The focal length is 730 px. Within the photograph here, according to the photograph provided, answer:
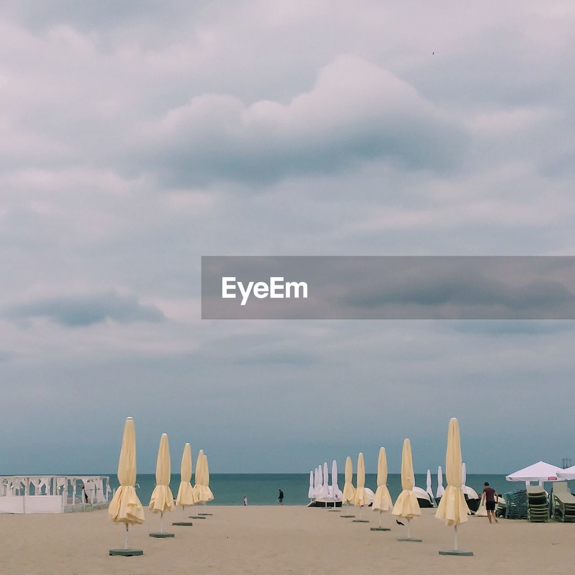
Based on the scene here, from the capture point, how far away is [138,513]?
12938 millimetres

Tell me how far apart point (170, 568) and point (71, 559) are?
85.5 inches

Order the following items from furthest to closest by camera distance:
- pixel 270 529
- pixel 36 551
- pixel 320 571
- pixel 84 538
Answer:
1. pixel 270 529
2. pixel 84 538
3. pixel 36 551
4. pixel 320 571

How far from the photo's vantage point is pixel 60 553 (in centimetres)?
1350

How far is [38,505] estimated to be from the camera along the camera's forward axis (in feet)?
88.8

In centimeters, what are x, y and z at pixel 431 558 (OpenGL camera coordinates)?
(257, -483, -1297)

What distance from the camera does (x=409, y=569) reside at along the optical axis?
37.6 feet

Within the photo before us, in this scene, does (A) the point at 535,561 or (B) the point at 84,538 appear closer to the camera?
(A) the point at 535,561

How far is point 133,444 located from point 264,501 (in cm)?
6185

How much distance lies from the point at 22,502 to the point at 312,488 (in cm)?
1353

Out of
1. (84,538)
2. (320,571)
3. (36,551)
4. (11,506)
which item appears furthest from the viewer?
(11,506)

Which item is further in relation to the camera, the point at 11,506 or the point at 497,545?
the point at 11,506

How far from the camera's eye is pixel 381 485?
61.1ft

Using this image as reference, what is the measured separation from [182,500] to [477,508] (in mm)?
11555

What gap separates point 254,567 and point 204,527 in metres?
9.31

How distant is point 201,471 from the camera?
25812 mm

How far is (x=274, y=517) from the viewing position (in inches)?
1016

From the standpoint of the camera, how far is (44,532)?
60.6 feet

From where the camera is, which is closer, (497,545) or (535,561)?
(535,561)

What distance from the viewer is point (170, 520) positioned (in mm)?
22891

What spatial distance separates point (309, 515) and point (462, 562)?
15.4 metres

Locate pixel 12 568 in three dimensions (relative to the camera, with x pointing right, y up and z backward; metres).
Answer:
(-4.30, -4.39, -11.38)

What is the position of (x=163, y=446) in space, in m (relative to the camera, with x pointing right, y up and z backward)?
(-2.84, -3.65, -16.72)
